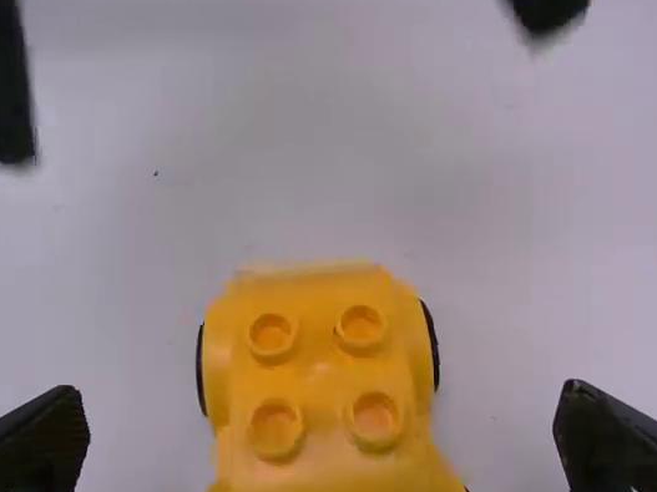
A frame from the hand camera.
Pick the farther one: the surface at column 150, row 33 or the surface at column 218, row 145. The surface at column 150, row 33
Distance, the surface at column 544, row 283 to the surface at column 153, row 282? About 130mm
The surface at column 153, row 282 and the surface at column 431, row 147: how much farther off is the second one? About 36mm
How far is the surface at column 392, row 155 from me, looking through this camera? About 200mm
